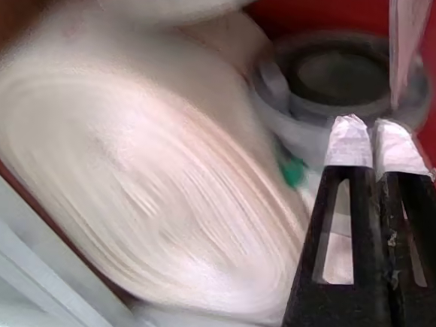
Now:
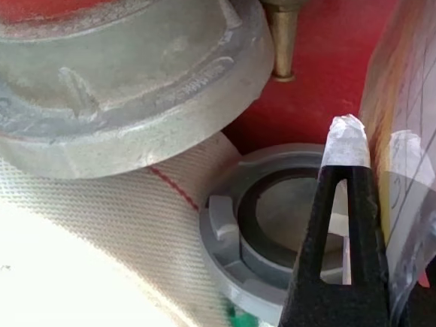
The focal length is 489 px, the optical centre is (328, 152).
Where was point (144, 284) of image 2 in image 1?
[216, 128]
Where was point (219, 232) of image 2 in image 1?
[270, 83]
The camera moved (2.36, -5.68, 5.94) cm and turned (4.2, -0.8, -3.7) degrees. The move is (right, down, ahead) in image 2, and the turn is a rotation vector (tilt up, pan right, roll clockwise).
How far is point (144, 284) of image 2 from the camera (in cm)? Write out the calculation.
In image 1: (216, 128)
Lens distortion: small
Corrected for the turn = (216, 128) rotated by (-4.2, 0.8, 3.7) degrees = (224, 157)
Disparity in y = 157 − 284 = -127 px
Pixels from centre = 157 − 152 = 5 px
Depth = (focal length × move down − pixels from centre × move ahead) ÷ disparity = (489 × (-5.68) − 5 × 5.94) ÷ (-127) = (-2777.52 − 29.7) ÷ (-127) = -2807.22 ÷ (-127) = 22.1 cm
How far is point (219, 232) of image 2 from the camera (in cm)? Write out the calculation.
In image 1: (270, 83)
Lens distortion: small
Corrected for the turn = (270, 83) rotated by (-4.2, 0.8, 3.7) degrees = (281, 116)
Disparity in y = 116 − 232 = -116 px
Pixels from centre = 116 − 152 = -36 px
Depth = (focal length × move down − pixels from centre × move ahead) ÷ disparity = (489 × (-5.68) − (-36) × 5.94) ÷ (-116) = (-2777.52 − (-213.84)) ÷ (-116) = -2563.68 ÷ (-116) = 22.1 cm
